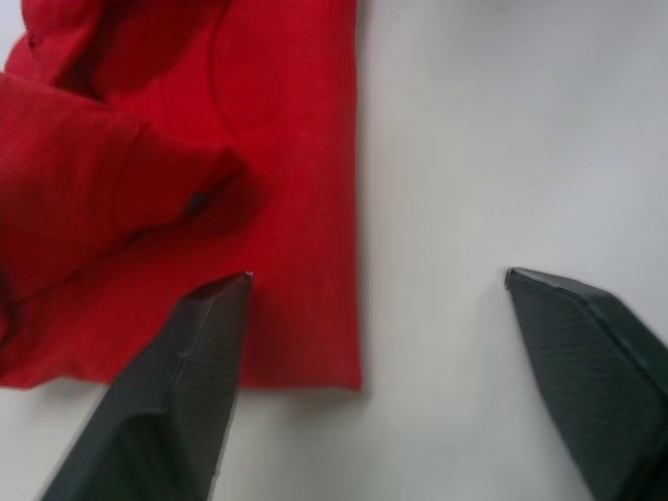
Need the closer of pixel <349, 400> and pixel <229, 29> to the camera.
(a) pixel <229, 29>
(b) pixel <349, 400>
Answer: b
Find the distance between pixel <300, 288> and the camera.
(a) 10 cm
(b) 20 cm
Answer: a
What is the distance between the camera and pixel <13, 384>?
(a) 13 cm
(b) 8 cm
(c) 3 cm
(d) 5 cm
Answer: a
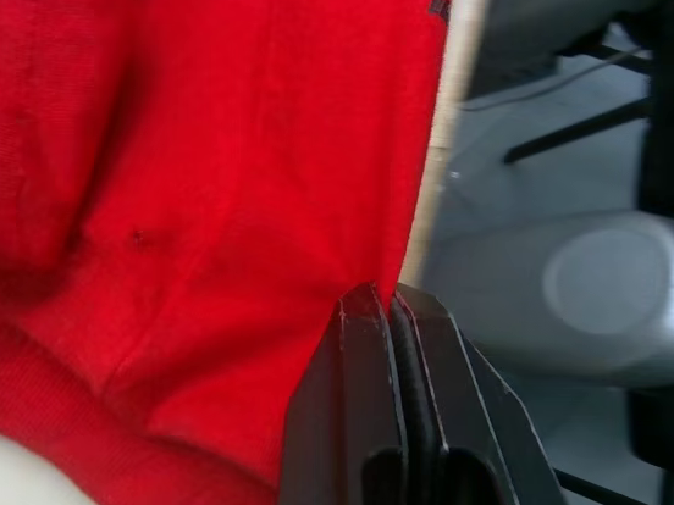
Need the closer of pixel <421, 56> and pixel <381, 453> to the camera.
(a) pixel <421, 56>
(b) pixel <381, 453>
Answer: b
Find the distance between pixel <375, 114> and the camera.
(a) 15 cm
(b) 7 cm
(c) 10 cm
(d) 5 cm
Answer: c
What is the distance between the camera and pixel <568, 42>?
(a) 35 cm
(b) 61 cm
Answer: a
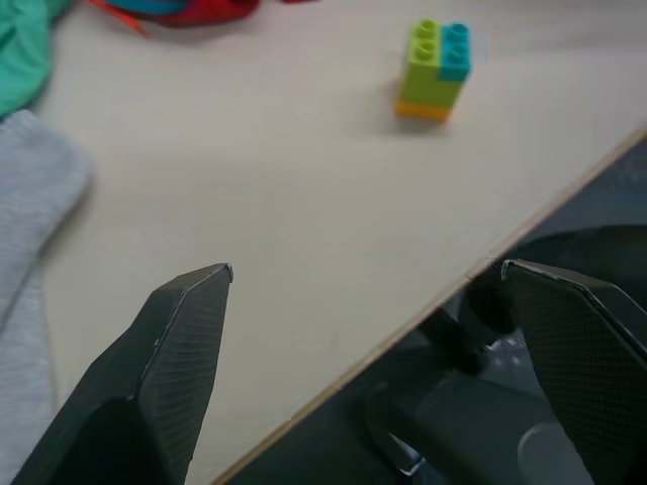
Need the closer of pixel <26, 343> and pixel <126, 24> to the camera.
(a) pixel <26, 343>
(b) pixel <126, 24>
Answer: a
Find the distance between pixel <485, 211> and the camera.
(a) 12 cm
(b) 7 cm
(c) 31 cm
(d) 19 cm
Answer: d
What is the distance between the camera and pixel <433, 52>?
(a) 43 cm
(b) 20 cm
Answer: b
